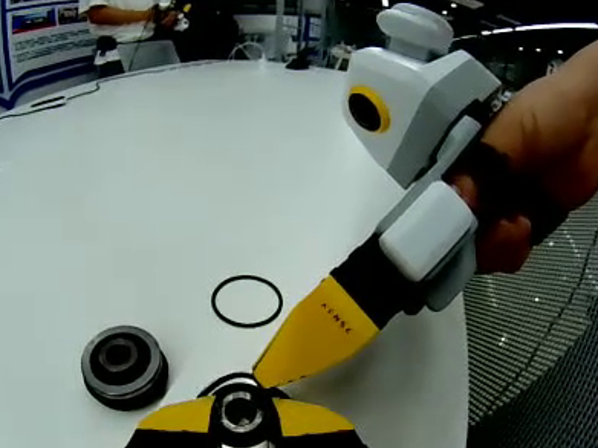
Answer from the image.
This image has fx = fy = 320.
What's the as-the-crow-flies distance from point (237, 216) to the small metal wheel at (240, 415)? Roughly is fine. 18 cm
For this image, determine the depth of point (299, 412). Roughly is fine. 9 cm
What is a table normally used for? It is used to hold things at a convenient height.
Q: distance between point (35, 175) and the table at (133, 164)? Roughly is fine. 14 cm
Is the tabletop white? Yes, the tabletop is white.
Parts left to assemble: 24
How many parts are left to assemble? 24 parts
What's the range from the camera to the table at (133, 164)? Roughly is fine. 35 cm
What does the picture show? Yellow-tipped grippers, one of them hand-held, are working over a white table with a round metal part and a thin black ring on it.
